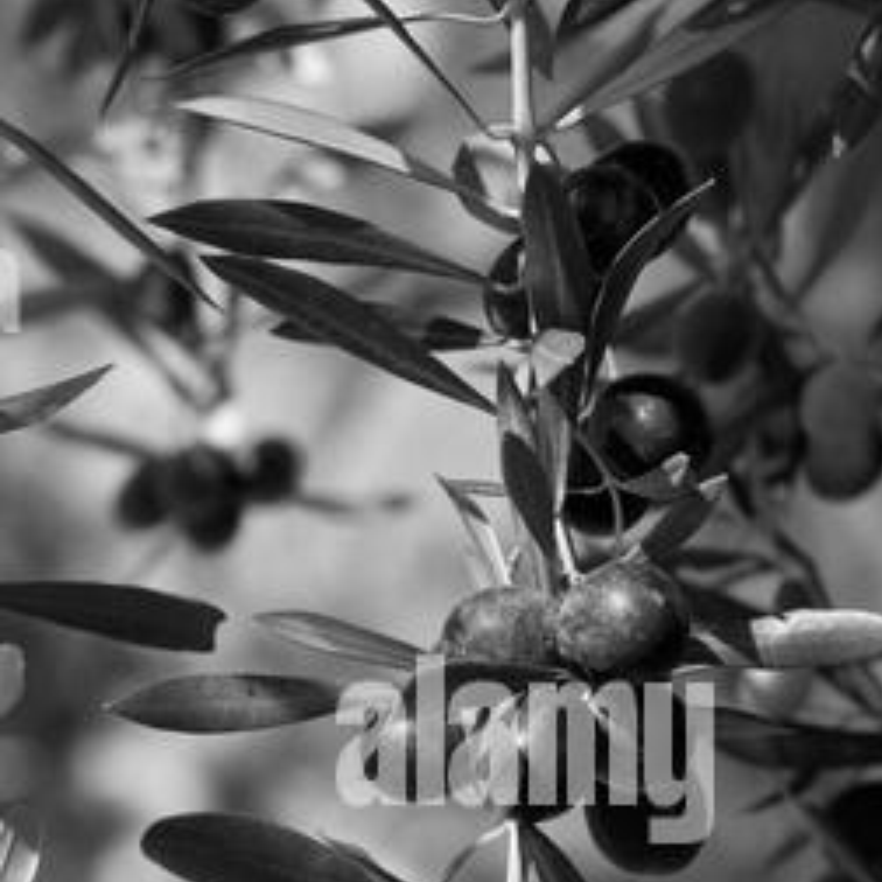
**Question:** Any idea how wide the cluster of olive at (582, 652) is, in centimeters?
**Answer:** 4.5 cm

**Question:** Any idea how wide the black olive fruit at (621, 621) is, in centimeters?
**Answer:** 1.5 cm

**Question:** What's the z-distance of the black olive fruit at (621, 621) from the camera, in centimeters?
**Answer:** 61.1 cm

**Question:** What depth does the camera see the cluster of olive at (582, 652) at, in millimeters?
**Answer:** 616 mm

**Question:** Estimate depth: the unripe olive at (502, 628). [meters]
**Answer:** 0.624 m

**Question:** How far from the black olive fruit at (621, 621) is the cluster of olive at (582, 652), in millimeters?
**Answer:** 8 mm

